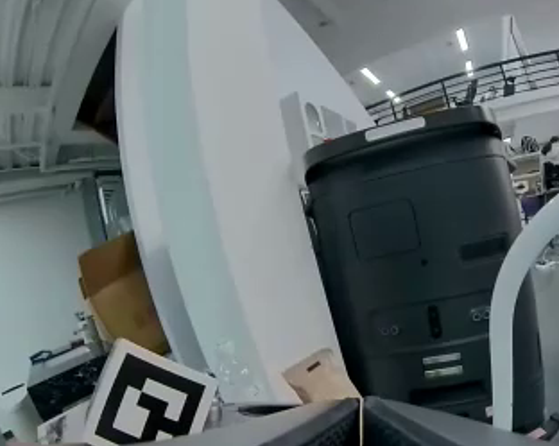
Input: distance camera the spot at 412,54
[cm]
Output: Approx. 471.6 cm
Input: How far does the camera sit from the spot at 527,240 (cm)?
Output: Approx. 10.0 cm
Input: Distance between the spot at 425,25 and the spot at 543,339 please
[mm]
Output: Approx. 5663 mm
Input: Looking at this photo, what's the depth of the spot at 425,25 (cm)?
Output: Approx. 420.4 cm
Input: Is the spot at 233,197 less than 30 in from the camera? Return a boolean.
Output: True
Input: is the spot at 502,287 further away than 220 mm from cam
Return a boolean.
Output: False
